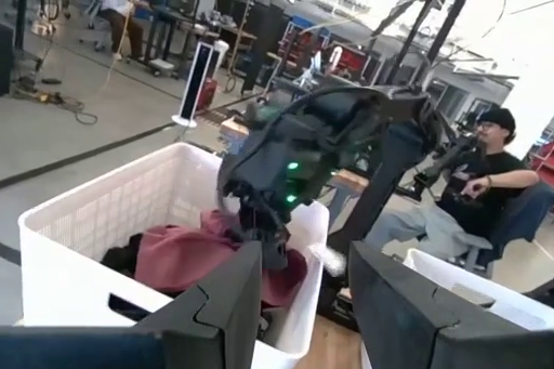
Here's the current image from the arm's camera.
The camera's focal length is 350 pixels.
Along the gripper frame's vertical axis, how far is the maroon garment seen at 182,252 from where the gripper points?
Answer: Down by 0.167m.
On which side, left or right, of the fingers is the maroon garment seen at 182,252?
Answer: Left.
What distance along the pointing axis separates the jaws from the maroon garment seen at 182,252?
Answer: 0.307m.
